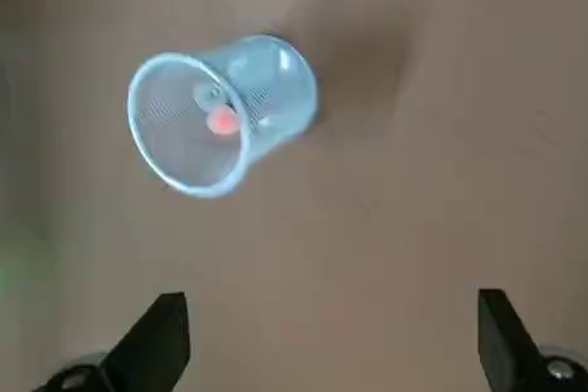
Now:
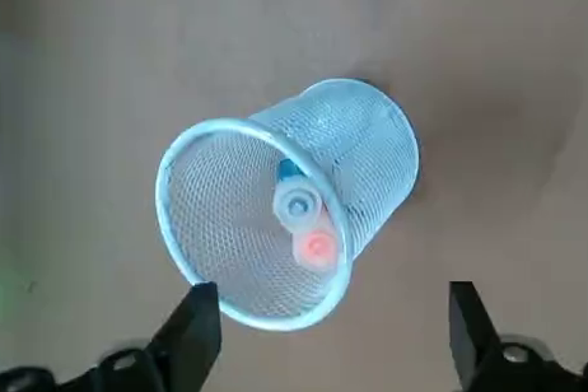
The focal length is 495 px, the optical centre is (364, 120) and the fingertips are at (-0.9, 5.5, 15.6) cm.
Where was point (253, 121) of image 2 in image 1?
[186, 53]
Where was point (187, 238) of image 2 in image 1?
[152, 142]
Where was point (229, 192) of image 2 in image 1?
[176, 106]
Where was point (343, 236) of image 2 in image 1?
[240, 117]
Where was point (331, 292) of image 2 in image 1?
[239, 162]
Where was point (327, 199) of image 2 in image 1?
[230, 94]
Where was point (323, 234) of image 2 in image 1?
[228, 114]
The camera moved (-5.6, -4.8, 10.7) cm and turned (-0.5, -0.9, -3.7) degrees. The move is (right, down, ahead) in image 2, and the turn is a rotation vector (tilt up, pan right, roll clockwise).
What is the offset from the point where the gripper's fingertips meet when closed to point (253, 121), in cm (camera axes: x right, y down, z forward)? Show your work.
Match in image 1: (186, 53)
Lens distortion: small
Corrected for the turn = (186, 53) rotated by (0.5, 0.9, 3.7) degrees = (199, 38)
Disparity in y = 38 - 121 = -83 px
Pixels from centre = 38 - 120 = -82 px
Depth = (focal length · move down - pixels from centre · move ahead) / disparity = (495 · (-4.8) - (-82) · 10.7) / (-83) = (-2376 - (-877.4)) / (-83) = -1498.6 / (-83) = 18.1 cm
Right of the camera = (x - centre x) · depth / focal length = (253 - 364) · 18.1 / 495 = -4.1 cm
Down from the camera = (y - centre y) · depth / focal length = (121 - 120) · 18.1 / 495 = 0.0 cm
Offset = (right, down, depth) - fingertips = (-4.1, 0.0, 18.1) - (-0.9, 5.5, 15.6) = (-3.2, -5.5, 2.5) cm
If I closed now, would that point be between the fingertips? no
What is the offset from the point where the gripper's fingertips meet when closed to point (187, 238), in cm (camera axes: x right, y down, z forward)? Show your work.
Match in image 1: (152, 142)
Lens distortion: small
Corrected for the turn = (152, 142) rotated by (0.5, 0.9, 3.7) degrees = (160, 124)
Disparity in y = 124 - 238 = -114 px
Pixels from centre = 124 - 120 = 4 px
Depth = (focal length · move down - pixels from centre · move ahead) / disparity = (495 · (-4.8) - 4 · 10.7) / (-114) = (-2376 - 42.8) / (-114) = -2418.8 / (-114) = 21.2 cm
Right of the camera = (x - centre x) · depth / focal length = (187 - 364) · 21.2 / 495 = -7.6 cm
Down from the camera = (y - centre y) · depth / focal length = (238 - 120) · 21.2 / 495 = 5.1 cm
Offset = (right, down, depth) - fingertips = (-7.6, 5.1, 21.2) - (-0.9, 5.5, 15.6) = (-6.7, -0.4, 5.6) cm
If I closed now, would that point be between the fingertips? no
